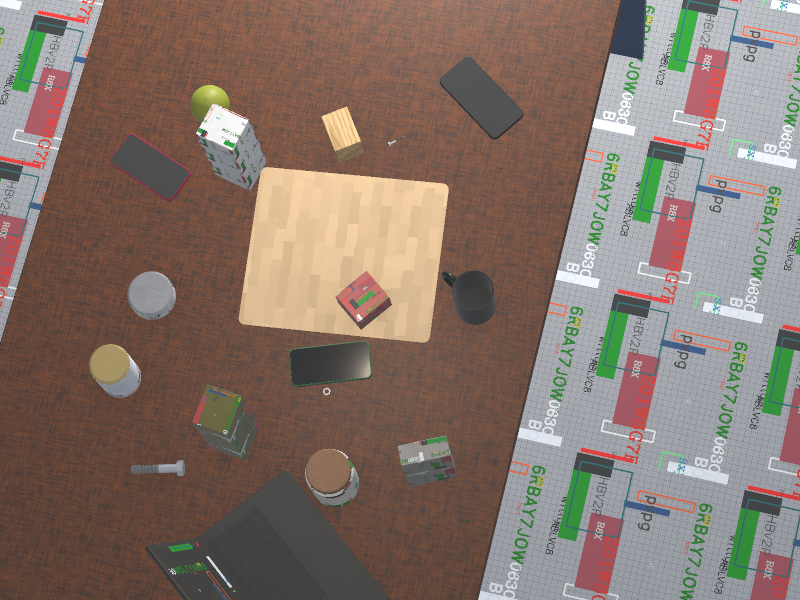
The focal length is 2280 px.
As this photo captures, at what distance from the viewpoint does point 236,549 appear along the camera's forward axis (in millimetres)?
4040

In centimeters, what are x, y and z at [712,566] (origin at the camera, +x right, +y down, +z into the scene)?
(64.9, 55.4, 472.8)

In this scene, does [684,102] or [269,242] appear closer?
[269,242]

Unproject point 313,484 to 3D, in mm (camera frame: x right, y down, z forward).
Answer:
(-150, 320, 3950)

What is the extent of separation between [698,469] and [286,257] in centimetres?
111.3

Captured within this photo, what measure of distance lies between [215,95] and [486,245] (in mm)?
576

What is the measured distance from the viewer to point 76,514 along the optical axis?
4095 mm

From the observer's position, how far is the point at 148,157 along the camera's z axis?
167.89 inches

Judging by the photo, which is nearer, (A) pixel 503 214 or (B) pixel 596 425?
(A) pixel 503 214

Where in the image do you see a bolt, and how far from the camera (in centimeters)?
(161, 468), 408.4 centimeters

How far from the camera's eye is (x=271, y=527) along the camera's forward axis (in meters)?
4.045

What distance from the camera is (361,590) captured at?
400.1 centimetres

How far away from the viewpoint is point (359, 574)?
157.85 inches

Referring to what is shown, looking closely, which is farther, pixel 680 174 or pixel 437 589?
pixel 680 174

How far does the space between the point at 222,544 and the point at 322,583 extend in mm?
193

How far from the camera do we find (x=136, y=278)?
4172 millimetres

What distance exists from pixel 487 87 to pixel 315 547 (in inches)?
36.10

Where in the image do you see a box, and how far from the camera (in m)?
(427, 461), 3.891 m

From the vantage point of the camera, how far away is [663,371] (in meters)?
4.851
